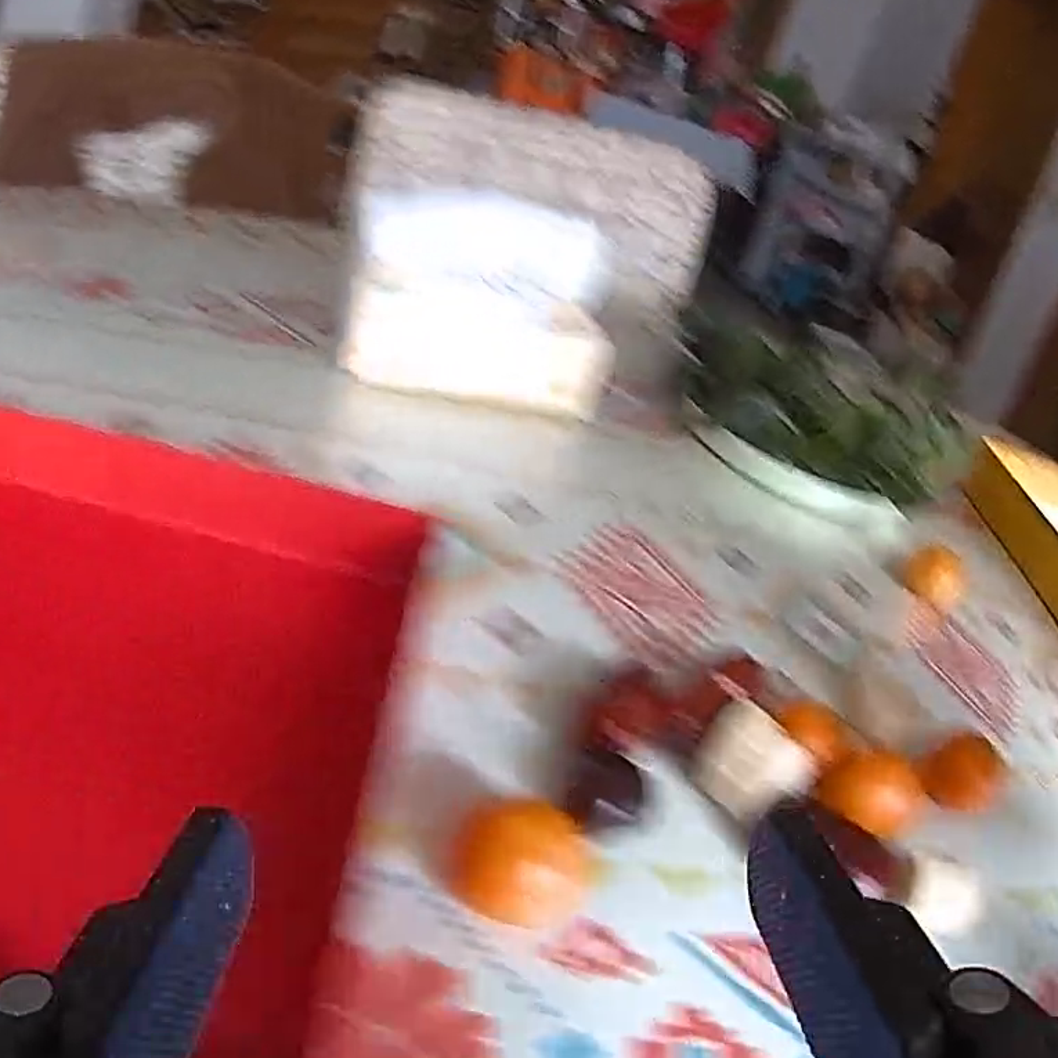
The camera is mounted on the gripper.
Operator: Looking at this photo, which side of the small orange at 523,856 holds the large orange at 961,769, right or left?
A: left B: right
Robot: B
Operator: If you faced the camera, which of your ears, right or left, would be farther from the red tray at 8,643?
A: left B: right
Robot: A
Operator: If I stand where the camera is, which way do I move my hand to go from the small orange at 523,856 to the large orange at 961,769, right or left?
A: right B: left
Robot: A
